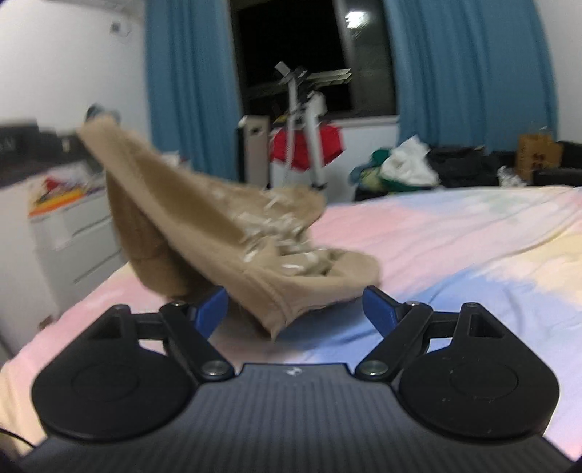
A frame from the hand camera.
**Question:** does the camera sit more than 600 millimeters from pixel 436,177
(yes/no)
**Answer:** yes

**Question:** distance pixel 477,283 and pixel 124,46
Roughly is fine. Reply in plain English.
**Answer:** 2497 millimeters

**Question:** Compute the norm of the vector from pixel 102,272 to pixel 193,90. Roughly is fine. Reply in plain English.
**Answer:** 1441 millimeters

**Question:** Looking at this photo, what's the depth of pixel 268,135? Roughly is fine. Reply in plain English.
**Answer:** It's about 1407 millimeters away.

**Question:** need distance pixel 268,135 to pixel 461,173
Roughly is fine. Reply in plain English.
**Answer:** Looks like 1018 millimeters.

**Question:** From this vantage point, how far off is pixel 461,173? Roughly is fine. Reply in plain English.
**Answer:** Somewhere near 1126 millimeters.

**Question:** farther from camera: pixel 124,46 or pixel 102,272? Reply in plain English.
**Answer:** Pixel 124,46 is the farther one.

